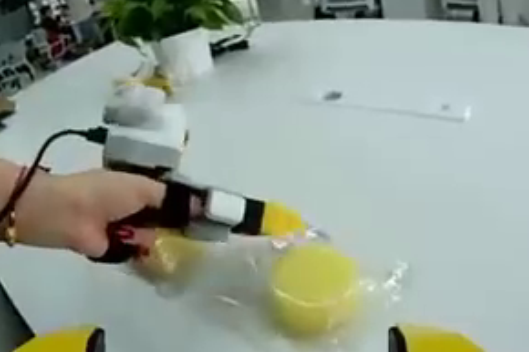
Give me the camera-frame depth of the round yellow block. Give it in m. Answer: 0.295 m.
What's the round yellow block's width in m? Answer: 0.074 m.
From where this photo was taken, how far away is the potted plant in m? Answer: 0.849 m.
